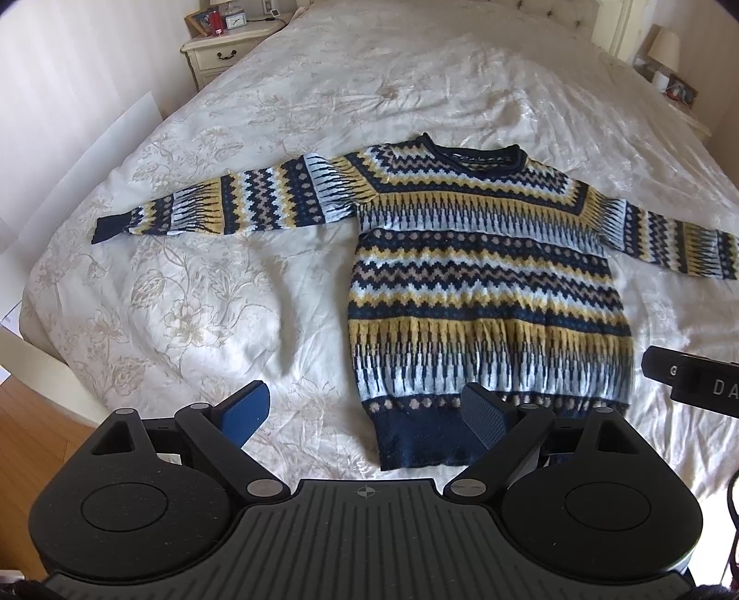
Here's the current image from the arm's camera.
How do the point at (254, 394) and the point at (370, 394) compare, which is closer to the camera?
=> the point at (254, 394)
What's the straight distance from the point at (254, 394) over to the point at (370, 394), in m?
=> 0.244 meters
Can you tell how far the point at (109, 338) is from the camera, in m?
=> 0.368 meters
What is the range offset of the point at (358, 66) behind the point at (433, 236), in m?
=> 0.291 meters
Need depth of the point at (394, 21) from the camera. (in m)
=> 0.976 meters
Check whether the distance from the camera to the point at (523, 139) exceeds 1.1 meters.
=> nope
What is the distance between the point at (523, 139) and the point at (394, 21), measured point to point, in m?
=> 0.877 meters
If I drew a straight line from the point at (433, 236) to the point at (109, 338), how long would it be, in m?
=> 0.468 meters
